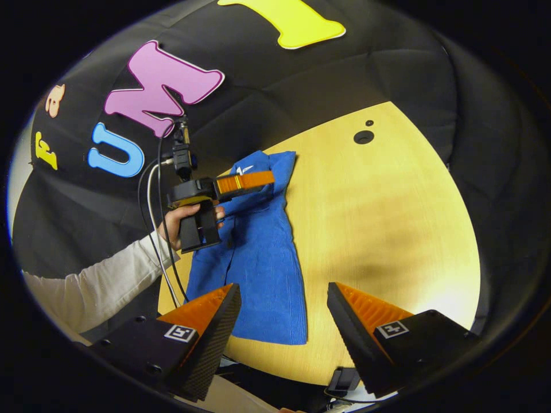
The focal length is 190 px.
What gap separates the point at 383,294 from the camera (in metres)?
0.222

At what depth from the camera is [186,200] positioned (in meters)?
0.276

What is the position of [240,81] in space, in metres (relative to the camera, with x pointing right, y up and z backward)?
(-0.085, 0.356, -0.355)

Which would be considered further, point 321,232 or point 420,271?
point 321,232

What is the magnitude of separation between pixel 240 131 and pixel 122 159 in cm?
56.1

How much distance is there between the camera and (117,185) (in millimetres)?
725

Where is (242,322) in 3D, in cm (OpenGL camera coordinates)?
(-7.6, -30.5, -34.5)

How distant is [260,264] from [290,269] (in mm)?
87

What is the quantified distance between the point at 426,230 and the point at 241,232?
44.4 centimetres

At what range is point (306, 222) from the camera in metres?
0.391

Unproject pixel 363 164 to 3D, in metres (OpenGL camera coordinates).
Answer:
(0.196, 0.108, -0.368)

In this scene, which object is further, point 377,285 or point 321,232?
point 321,232

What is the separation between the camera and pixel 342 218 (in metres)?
0.341

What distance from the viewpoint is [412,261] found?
21.9 centimetres

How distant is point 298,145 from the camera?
55.0 cm

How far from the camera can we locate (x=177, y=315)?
0.262 feet

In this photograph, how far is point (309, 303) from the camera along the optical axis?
28.8 cm

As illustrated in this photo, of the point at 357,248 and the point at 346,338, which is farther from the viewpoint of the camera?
the point at 357,248

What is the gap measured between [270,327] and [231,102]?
629 mm

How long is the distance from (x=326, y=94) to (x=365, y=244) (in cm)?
44.0

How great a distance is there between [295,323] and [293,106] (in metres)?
0.596

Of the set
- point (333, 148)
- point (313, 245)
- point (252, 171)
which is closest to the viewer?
point (313, 245)

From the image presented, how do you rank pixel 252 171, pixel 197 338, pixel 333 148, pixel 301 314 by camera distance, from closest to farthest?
pixel 197 338 → pixel 301 314 → pixel 333 148 → pixel 252 171
